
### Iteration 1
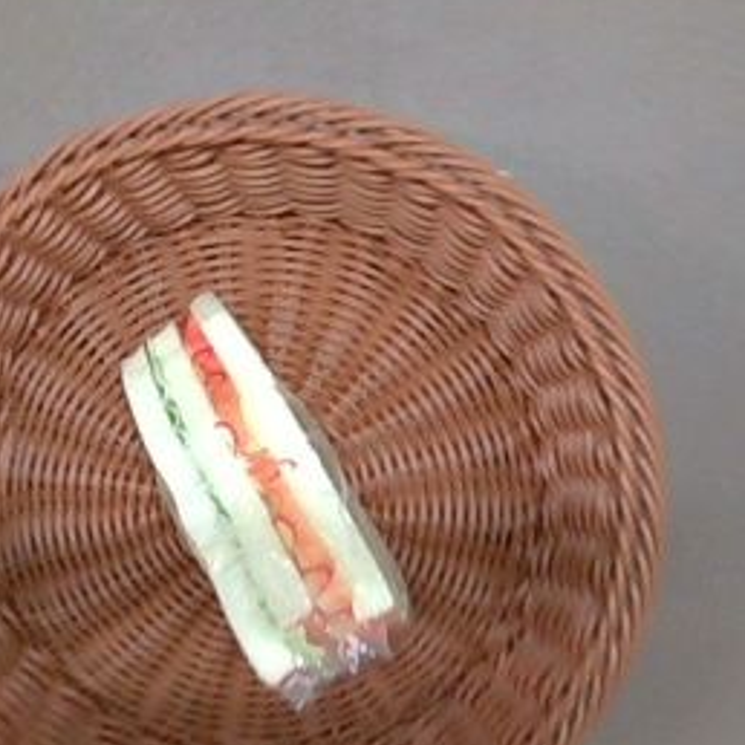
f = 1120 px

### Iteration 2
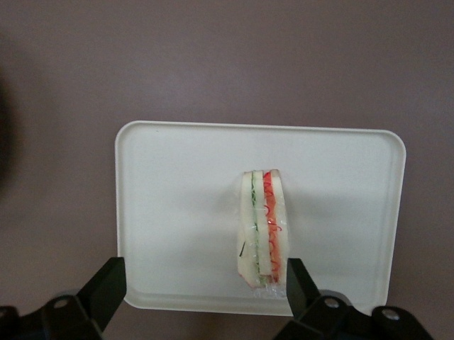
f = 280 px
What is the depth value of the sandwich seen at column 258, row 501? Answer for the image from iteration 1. 355 millimetres
